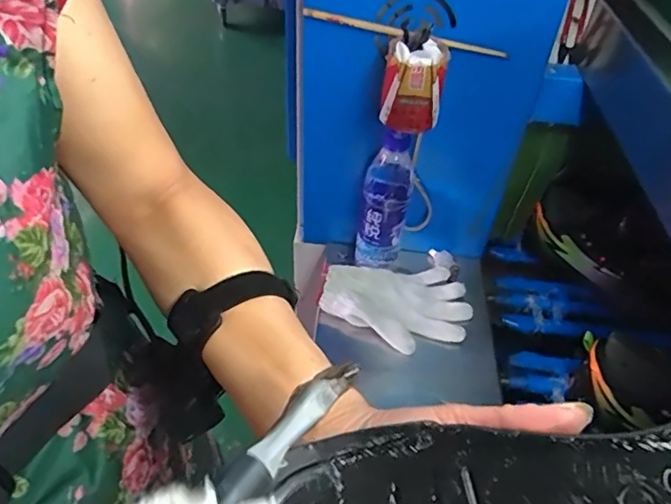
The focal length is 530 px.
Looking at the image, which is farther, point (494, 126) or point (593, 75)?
point (494, 126)

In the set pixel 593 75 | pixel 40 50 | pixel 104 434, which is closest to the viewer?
pixel 40 50

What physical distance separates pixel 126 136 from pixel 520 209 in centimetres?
64.4

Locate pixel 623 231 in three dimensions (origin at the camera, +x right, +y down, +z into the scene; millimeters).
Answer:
(403, -29, 738)

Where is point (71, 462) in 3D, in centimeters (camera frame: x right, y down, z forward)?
(-15.3, 12.1, 31.9)

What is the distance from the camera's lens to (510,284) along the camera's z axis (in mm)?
831

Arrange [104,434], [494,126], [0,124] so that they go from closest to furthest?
[0,124] → [104,434] → [494,126]

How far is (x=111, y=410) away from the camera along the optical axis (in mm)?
348

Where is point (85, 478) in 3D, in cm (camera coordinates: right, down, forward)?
(-14.4, 13.0, 31.6)

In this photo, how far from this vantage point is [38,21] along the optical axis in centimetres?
20.6

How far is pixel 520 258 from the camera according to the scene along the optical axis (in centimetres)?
87.6

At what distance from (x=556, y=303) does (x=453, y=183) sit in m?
0.24

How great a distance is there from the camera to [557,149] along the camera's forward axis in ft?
2.35

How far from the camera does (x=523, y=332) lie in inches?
29.92

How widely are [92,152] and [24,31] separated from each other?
124mm

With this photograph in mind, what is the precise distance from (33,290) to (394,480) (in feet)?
0.56

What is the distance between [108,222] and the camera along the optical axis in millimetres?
367

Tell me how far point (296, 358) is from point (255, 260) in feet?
0.25

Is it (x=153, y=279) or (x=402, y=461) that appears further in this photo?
(x=153, y=279)

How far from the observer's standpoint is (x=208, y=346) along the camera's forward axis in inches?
12.76

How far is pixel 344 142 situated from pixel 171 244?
46.8 centimetres

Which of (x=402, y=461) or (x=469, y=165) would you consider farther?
(x=469, y=165)

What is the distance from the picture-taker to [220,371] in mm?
321
